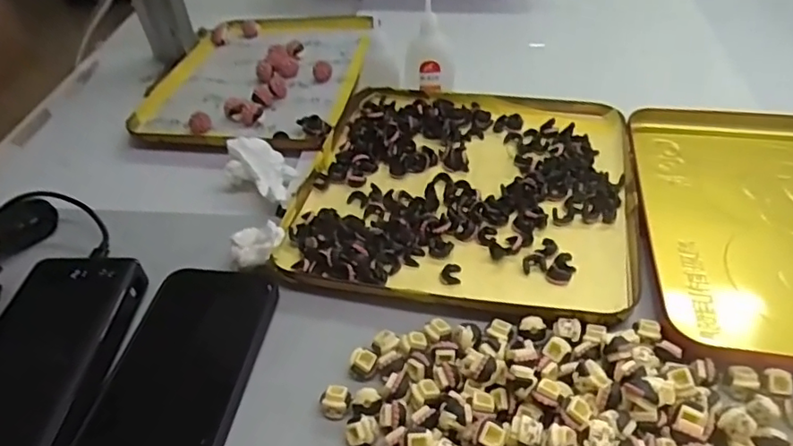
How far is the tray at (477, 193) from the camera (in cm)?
44.9
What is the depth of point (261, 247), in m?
0.39
